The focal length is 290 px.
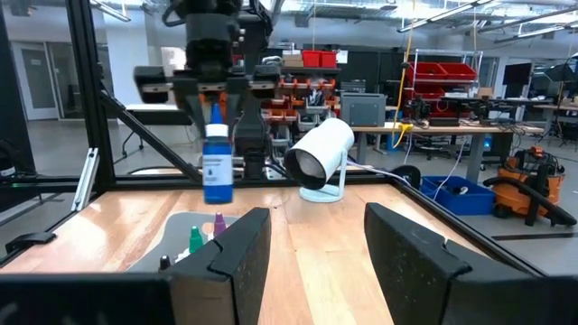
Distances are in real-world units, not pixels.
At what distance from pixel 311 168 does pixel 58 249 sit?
0.444 m

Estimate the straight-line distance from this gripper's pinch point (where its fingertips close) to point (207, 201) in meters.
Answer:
0.236

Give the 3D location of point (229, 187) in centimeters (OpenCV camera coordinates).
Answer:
(-6.9, 2.7, 33.1)

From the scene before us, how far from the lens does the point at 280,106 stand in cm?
215.6

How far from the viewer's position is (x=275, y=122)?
2.132 m

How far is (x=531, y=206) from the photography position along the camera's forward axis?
2.142 metres

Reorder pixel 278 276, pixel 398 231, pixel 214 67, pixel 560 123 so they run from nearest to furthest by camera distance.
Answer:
pixel 398 231, pixel 214 67, pixel 278 276, pixel 560 123

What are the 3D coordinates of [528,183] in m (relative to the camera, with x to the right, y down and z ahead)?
(1.764, 0.149, 2.149)

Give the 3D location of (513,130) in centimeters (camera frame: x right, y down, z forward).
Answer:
(187.6, -28.0, 244.4)

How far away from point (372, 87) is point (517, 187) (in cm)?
199.9

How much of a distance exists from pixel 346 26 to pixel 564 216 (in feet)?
11.641

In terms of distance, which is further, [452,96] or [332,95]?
[452,96]

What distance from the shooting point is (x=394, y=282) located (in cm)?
8.3

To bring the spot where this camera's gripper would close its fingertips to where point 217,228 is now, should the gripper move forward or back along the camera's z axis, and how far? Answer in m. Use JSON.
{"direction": "forward", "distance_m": 0.178}

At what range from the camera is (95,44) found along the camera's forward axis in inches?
23.67

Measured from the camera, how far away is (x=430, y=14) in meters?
4.411

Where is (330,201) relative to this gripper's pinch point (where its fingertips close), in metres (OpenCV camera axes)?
(0.074, 0.063, 0.519)

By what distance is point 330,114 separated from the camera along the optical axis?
2133mm

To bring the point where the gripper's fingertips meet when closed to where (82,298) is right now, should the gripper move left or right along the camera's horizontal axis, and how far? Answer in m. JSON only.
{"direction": "left", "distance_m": 0.036}

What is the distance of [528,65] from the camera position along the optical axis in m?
3.376

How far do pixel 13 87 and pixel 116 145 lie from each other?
1474 millimetres

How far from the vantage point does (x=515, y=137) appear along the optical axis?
3.368m

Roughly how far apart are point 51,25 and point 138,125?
4832mm

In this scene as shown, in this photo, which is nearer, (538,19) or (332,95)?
(332,95)

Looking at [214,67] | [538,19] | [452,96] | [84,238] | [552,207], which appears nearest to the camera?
[214,67]

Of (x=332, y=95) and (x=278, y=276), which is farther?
(x=332, y=95)

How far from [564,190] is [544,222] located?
889 mm
